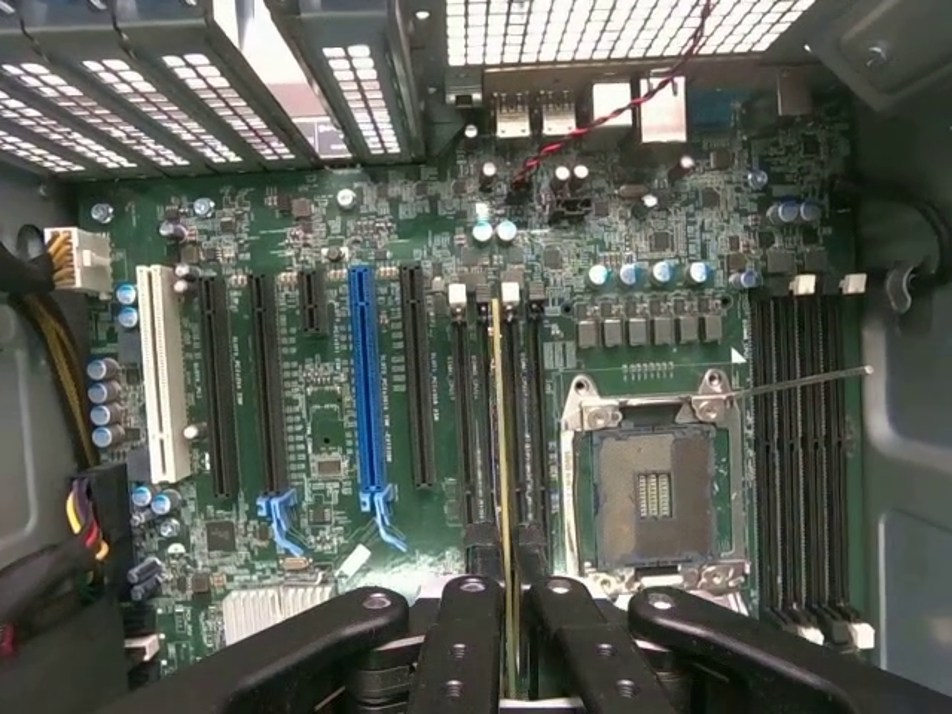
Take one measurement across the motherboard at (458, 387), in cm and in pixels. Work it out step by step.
Physical size ≈ 31.6 cm
Edge pixels: (93, 410), (856, 363)
Apparent size = √((856 − 93)² + (410 − 363)²) = 764 px
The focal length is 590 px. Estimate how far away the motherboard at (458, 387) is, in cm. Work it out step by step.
Distance from the camera = focal length × physical size ÷ apparent size = 590 × 31.6 ÷ 764 = 24.4 cm
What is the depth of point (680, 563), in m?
0.245
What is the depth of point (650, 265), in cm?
24.4
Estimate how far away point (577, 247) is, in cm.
24.3
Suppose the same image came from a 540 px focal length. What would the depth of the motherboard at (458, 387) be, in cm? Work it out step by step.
Distance from the camera = focal length × physical size ÷ apparent size = 540 × 31.6 ÷ 764 = 22.3 cm
